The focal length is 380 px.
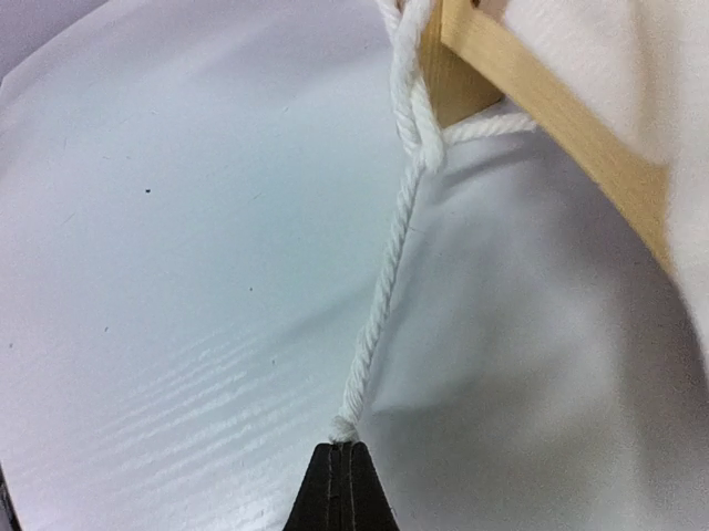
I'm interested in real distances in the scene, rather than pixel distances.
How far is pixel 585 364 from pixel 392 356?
6.6 centimetres

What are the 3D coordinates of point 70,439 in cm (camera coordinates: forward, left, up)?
(11.4, 11.0, -6.9)

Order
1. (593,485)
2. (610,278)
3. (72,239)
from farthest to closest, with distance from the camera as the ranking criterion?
(72,239) > (610,278) > (593,485)

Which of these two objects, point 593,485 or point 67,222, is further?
point 67,222

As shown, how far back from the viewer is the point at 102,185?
15.8 cm

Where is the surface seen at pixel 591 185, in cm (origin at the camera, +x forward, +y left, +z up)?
(13.2, -10.0, 3.3)

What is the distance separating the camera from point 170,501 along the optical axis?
10.4 cm

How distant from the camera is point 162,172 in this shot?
0.510ft

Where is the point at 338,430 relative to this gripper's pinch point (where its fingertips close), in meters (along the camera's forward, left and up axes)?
(0.012, 0.002, 0.004)

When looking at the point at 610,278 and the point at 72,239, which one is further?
the point at 72,239

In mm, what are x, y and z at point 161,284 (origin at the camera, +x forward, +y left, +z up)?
(134, 71, -7)

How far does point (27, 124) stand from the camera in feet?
0.64

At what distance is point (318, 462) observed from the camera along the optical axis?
8.1 cm

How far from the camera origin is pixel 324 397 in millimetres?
114

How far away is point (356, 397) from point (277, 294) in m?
0.04

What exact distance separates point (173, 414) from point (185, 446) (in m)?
0.01

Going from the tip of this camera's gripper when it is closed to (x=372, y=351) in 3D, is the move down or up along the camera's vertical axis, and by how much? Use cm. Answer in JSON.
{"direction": "up", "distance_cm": 2.6}

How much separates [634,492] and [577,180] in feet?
0.40

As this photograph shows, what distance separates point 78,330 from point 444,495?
0.15 m

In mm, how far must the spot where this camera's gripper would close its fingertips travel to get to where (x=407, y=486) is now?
25

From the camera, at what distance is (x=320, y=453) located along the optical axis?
0.279 feet

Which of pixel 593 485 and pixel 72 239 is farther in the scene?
pixel 72 239

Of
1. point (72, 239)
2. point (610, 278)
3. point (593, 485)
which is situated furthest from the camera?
point (72, 239)

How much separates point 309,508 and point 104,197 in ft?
0.53

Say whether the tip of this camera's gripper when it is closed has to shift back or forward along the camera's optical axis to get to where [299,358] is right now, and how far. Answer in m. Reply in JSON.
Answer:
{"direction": "forward", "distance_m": 0.026}

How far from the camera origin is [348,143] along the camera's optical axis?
14.9 centimetres

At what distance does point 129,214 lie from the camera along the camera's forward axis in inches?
5.87
